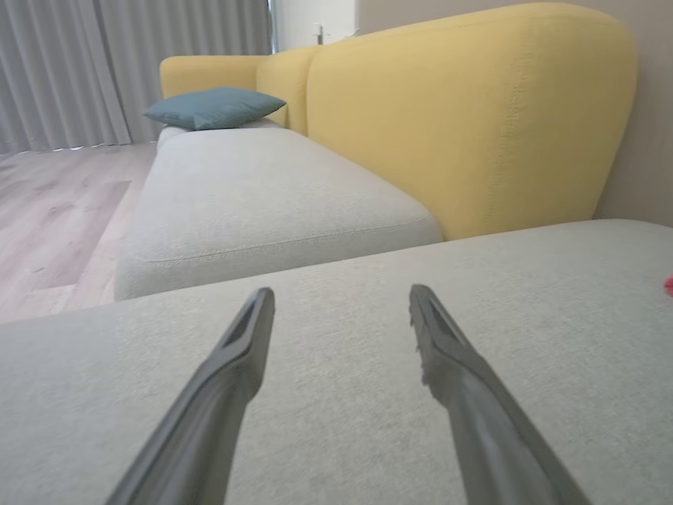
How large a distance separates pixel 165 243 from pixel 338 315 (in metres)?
0.34

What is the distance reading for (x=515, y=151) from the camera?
21.96 inches

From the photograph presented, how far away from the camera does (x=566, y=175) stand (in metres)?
0.60

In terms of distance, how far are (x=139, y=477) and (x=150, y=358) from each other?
9.15 inches

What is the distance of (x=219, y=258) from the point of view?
1.668ft

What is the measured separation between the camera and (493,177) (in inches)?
23.07

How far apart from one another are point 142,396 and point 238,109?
150.7 centimetres

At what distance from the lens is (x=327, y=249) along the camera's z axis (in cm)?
55.8

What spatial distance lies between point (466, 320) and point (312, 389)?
14.0 cm

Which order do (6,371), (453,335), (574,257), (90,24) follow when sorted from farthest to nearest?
(90,24) > (574,257) > (6,371) > (453,335)

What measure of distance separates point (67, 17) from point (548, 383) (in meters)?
3.87

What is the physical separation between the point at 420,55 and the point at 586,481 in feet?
2.53

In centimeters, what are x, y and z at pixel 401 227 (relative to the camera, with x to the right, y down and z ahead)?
(11.5, -4.3, 60.9)

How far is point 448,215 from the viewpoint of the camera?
682mm

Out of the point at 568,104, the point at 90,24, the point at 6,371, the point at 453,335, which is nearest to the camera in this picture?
the point at 453,335

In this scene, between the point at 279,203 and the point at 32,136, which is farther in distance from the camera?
the point at 32,136

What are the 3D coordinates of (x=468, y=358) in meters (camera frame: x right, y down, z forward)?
(0.029, 0.023, 0.074)

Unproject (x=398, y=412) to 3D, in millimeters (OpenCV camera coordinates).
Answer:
(38, 97, 204)

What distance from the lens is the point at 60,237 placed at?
4.447ft

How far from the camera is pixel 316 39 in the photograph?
2.14 metres

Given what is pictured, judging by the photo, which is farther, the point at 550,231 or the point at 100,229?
the point at 100,229

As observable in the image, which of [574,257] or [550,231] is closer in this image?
[574,257]

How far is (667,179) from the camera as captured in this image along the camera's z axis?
591 millimetres
